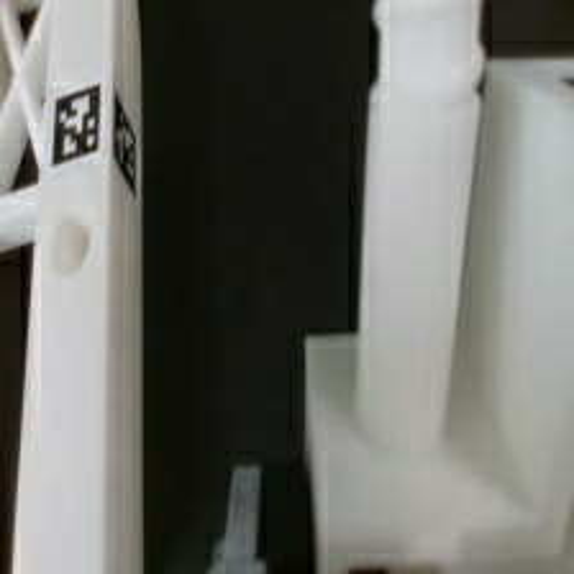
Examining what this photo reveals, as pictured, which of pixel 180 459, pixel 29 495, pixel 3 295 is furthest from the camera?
pixel 3 295

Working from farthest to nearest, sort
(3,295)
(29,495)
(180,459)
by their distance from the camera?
(3,295) → (180,459) → (29,495)

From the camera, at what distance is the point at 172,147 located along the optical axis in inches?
7.87

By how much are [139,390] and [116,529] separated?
0.038 m

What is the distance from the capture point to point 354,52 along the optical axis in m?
0.203

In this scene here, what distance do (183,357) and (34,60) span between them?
0.113m

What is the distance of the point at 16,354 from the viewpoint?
18.1cm

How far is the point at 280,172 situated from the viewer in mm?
190

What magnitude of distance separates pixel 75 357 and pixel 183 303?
4.6 cm

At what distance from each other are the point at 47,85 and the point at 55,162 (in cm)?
2.5

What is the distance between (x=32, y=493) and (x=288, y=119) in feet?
0.442

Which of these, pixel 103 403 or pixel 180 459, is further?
pixel 180 459

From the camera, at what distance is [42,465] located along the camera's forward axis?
13.6 centimetres

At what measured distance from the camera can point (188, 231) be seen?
18.8cm

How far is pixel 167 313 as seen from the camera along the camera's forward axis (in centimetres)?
17.9

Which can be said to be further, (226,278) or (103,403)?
(226,278)

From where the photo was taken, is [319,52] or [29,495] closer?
[29,495]

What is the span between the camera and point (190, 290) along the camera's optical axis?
0.592 feet

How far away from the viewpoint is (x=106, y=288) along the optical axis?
15.0 centimetres

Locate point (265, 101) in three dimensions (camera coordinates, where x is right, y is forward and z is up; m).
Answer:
(-0.013, 0.201, 0.051)

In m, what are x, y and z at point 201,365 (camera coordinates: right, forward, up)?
(-0.038, 0.171, -0.020)

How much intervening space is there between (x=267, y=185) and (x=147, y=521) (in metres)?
0.095

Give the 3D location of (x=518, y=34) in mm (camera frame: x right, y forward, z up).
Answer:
(109, 195, 67)
